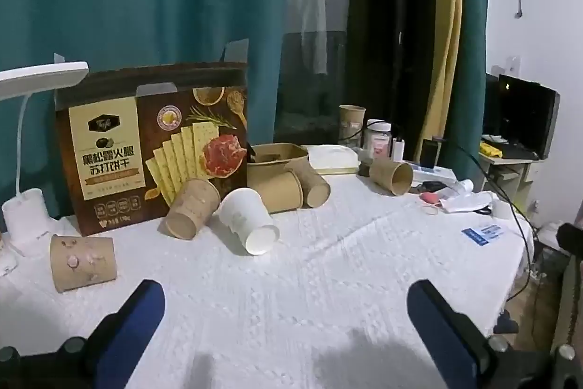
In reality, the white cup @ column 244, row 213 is 0.06 m wide.
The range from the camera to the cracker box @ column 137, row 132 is 0.40 m.
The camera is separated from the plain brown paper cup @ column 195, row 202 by 0.42 m.
